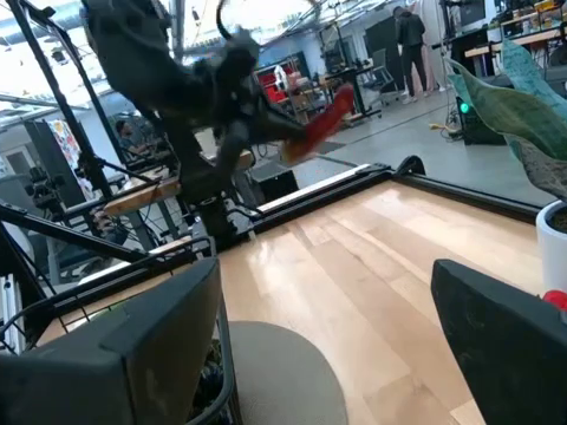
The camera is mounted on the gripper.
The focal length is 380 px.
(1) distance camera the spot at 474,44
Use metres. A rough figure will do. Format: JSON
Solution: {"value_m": 4.23}
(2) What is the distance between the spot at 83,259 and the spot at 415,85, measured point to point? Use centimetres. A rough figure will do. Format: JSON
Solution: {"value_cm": 471}
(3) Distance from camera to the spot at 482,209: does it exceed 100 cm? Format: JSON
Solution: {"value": false}
